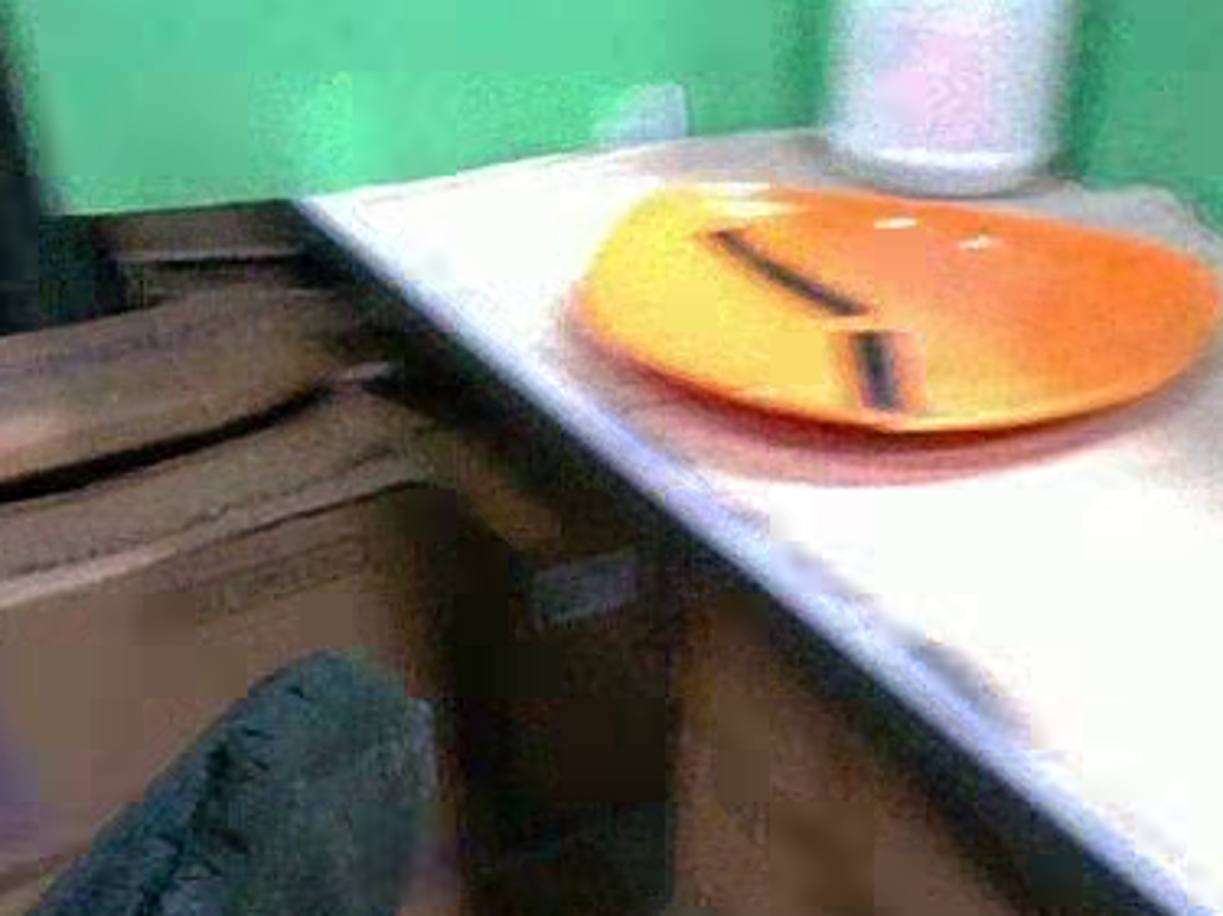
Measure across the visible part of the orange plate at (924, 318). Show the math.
Real size ≈ 21.0 cm
Endpoints: (588, 277), (1200, 353)
Size in pixels = √((1200 − 588)² + (353 − 277)²) = 617 px
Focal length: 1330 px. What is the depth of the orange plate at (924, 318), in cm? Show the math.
Depth = focal length × real size ÷ size in pixels = 1330 × 21.0 ÷ 617 = 45.3 cm
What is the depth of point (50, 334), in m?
0.869
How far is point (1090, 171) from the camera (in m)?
0.643
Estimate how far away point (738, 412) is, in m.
0.409
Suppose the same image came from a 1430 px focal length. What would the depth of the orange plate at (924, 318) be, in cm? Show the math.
Depth = focal length × real size ÷ size in pixels = 1430 × 21.0 ÷ 617 = 48.7 cm
